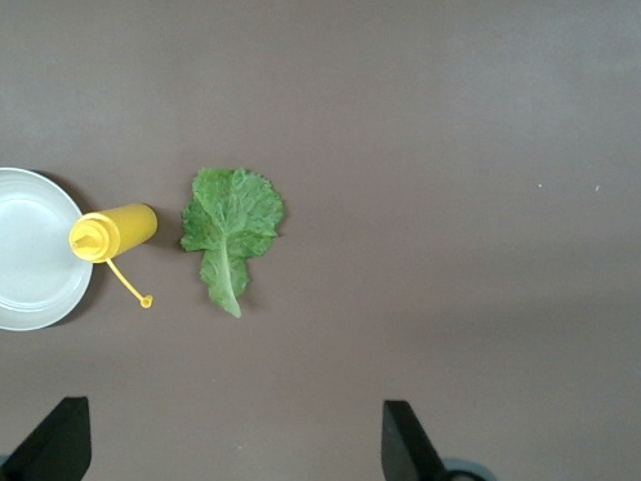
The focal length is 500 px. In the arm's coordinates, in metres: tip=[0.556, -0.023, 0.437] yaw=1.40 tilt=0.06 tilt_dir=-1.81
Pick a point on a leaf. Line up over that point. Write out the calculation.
Leaf: at (235, 212)
Where the gripper would land: (284, 239)
Offset right in the image ≈ -0.056 m
Offset up in the image ≈ 0.034 m
Image right, in the arm's axes = (cos(yaw), sin(yaw)) = (cos(1.40), sin(1.40)) = (0.170, 0.985)
Image up, in the arm's axes = (-sin(yaw), cos(yaw)) = (-0.985, 0.170)
Move = offset right * image right + offset up * image up = -0.056 * (0.170, 0.985) + 0.034 * (-0.985, 0.170) = (-0.043, -0.049) m
Goal = tip + move = (0.556, -0.023) + (-0.043, -0.049) = (0.513, -0.072) m
Length of the move = sqrt((-0.043)^2 + (-0.049)^2) = 0.065 m
Lined up already (within 0.02 m)? 0.065 >= 0.02, so no
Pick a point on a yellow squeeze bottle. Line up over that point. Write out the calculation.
Yellow squeeze bottle: at (108, 234)
Where the gripper would land: (284, 239)
Offset right in the image ≈ -0.156 m
Offset up in the image ≈ 0.025 m
Image right, in the arm's axes = (cos(yaw), sin(yaw)) = (cos(1.40), sin(1.40)) = (0.170, 0.985)
Image up, in the arm's axes = (-sin(yaw), cos(yaw)) = (-0.985, 0.170)
Move = offset right * image right + offset up * image up = -0.156 * (0.170, 0.985) + 0.025 * (-0.985, 0.170) = (-0.051, -0.149) m
Goal = tip + move = (0.556, -0.023) + (-0.051, -0.149) = (0.505, -0.172) m
Length of the move = sqrt((-0.051)^2 + (-0.149)^2) = 0.157 m
Lined up already (within 0.02 m)? 0.157 >= 0.02, so no
